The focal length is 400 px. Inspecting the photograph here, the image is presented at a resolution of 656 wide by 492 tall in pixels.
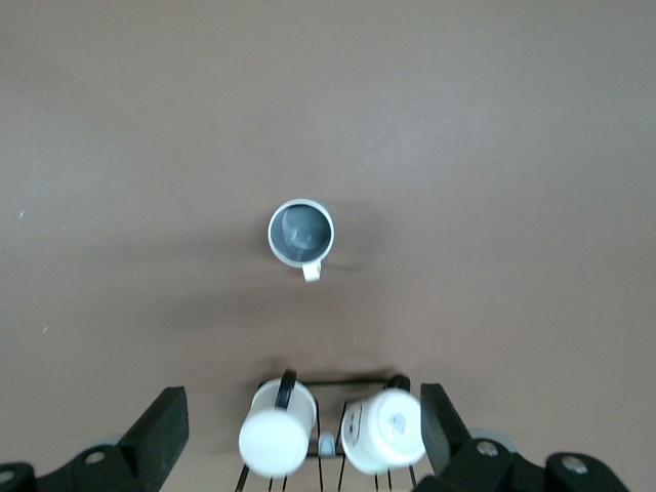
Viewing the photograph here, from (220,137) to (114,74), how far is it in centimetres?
17.2

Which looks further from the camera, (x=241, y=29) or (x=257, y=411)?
(x=241, y=29)

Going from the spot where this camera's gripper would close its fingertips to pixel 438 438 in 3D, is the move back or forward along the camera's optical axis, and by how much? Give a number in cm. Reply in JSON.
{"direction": "back", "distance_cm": 4.0}

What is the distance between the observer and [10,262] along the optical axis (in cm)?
60.8

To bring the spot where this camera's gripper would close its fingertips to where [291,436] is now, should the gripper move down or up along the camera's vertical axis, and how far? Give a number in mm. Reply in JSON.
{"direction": "down", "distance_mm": 168}

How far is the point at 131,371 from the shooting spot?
0.633m

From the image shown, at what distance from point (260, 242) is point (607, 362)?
560mm

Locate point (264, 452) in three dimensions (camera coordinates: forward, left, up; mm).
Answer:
(481, 80, -250)

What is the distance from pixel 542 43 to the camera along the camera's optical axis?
20.76 inches

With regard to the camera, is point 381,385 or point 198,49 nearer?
point 198,49

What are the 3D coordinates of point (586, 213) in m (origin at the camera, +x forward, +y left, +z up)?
(0.566, -0.368, 0.049)

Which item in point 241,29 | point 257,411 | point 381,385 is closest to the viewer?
point 257,411

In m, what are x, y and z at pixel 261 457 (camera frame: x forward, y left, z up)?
(0.482, 0.084, -0.257)

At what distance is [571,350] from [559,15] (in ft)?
1.562

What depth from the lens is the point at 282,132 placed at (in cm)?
56.0

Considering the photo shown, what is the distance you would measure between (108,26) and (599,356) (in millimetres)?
862

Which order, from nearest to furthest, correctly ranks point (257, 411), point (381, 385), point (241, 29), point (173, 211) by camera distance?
point (257, 411), point (241, 29), point (173, 211), point (381, 385)

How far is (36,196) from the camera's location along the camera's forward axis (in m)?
0.588

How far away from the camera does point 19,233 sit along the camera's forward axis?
1.964 feet

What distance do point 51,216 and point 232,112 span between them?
12.55 inches

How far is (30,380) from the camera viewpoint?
2.107 ft

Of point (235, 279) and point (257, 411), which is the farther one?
point (235, 279)

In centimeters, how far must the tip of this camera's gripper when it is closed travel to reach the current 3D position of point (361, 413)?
39.3

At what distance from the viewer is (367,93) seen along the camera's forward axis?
1.794 ft

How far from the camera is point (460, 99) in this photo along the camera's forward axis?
1.785 feet

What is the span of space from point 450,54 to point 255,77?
0.879 feet

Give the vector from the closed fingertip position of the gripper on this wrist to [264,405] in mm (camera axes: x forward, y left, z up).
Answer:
(344, 73, -143)
